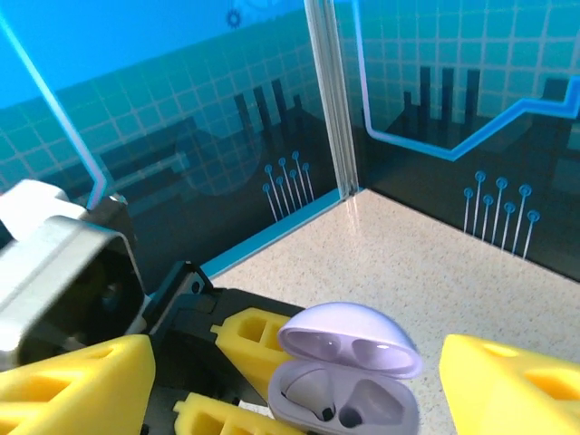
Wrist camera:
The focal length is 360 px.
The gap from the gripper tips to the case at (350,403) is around 35 millimeters.
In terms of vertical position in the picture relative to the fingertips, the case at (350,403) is further down.
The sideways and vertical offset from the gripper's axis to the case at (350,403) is 17 millimeters to the right and 29 millimeters down.
